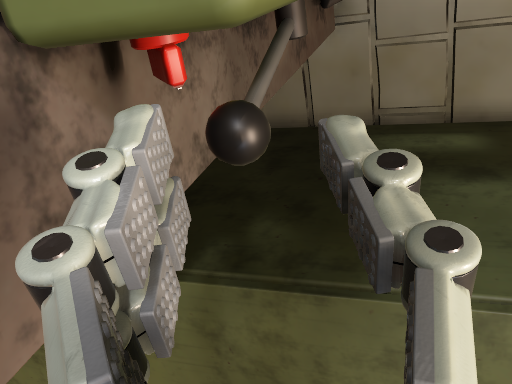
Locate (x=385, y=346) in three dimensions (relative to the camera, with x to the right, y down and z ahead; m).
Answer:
(0.135, 0.161, 0.498)

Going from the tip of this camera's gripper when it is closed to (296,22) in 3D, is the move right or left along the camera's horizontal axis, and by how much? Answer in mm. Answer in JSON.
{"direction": "right", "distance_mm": 24}

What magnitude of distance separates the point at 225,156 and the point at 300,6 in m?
0.116

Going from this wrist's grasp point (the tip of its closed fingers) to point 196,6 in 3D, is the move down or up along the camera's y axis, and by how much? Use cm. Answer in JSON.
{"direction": "up", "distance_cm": 5.6}

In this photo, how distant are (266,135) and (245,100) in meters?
0.026

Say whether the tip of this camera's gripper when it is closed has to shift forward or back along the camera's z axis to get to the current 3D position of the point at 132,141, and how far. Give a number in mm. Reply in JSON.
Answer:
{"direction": "back", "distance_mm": 25}

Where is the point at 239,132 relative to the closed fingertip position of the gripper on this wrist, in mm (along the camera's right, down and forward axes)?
(-5, -16, 44)

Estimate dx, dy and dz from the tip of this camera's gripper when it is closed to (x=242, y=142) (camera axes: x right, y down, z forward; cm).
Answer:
(-0.3, -1.3, 4.5)

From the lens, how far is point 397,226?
0.104 metres

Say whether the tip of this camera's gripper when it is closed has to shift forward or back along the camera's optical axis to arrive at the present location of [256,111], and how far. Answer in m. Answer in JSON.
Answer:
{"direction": "forward", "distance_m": 0.049}

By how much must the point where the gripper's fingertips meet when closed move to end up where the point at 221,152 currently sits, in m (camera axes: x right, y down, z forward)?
(-0.012, -0.009, 0.049)

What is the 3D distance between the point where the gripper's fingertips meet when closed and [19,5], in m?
0.117

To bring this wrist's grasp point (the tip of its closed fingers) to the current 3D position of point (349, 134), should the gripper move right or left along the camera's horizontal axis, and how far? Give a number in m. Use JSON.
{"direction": "right", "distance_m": 0.028}

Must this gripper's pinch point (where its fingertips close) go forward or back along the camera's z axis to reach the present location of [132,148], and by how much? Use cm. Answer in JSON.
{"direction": "back", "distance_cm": 2.6}

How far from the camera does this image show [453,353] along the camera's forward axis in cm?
8.0

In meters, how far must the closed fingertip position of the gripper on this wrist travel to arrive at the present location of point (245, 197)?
0.561

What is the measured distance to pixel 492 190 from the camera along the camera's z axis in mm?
617

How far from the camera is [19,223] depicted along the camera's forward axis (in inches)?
8.18

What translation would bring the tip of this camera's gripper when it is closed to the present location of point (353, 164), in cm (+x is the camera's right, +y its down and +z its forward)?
(2.8, 0.0, -1.9)
